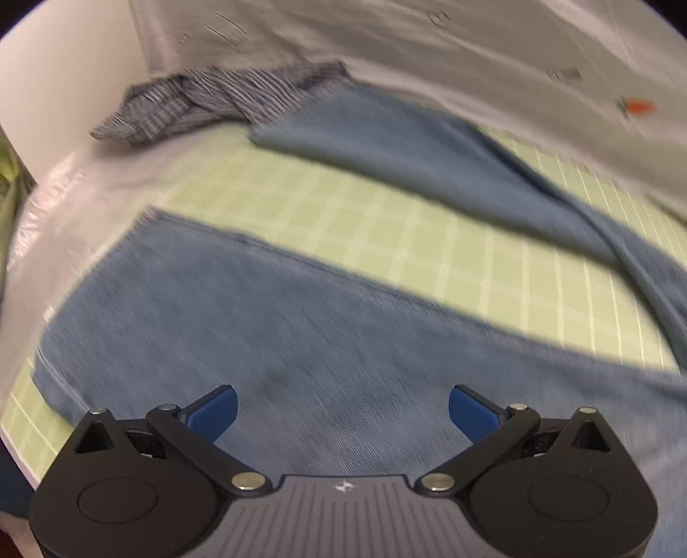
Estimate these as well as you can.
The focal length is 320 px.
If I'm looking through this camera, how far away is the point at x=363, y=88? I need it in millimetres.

401 mm

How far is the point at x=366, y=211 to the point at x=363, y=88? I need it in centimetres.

26.8 cm

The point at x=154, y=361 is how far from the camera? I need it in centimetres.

21.5 cm

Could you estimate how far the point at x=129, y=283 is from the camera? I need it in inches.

10.0 in

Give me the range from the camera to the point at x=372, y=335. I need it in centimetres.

22.4 cm

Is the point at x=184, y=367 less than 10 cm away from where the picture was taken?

No

